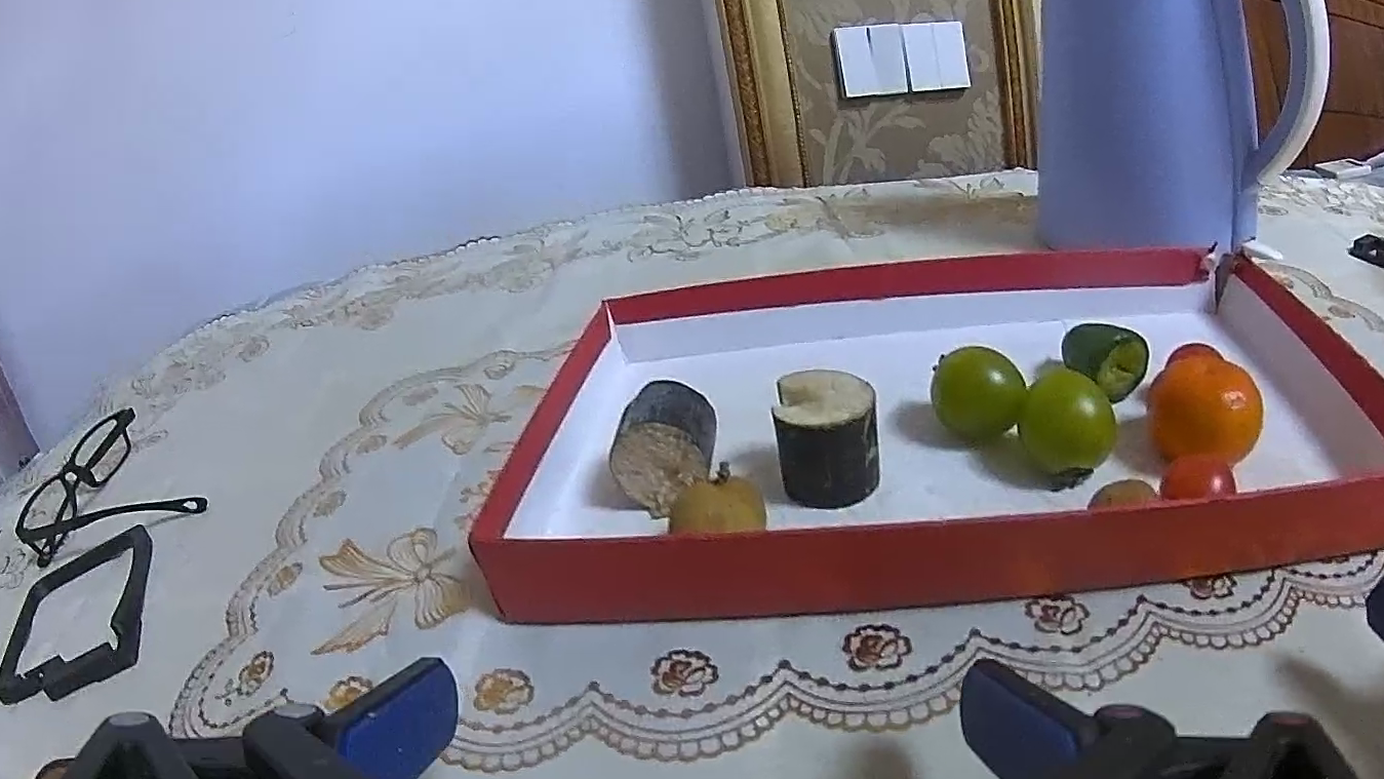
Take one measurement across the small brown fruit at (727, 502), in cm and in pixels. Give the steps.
Physical size: about 2.7 cm
Opposite edges: (673, 506), (764, 500)
Size in the image = sqrt((764 - 673)^2 + (506 - 500)^2) = 91 px
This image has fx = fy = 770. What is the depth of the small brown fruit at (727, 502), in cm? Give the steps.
Depth = focal length * physical size / size in the image = 770 * 2.7 / 91 = 22.8 cm
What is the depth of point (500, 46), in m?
0.826
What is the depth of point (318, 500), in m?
0.319
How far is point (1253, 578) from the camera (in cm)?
19.0
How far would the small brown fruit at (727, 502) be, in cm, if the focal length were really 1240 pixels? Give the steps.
Depth = focal length * physical size / size in the image = 1240 * 2.7 / 91 = 36.8 cm
